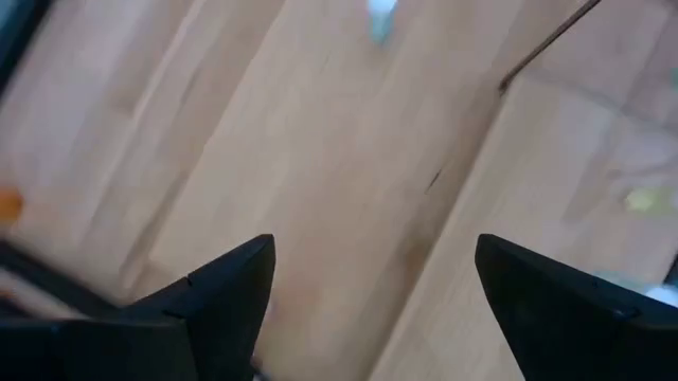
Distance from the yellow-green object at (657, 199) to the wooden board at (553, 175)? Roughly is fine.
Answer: 95 millimeters
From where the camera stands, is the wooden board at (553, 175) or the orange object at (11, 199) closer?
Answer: the wooden board
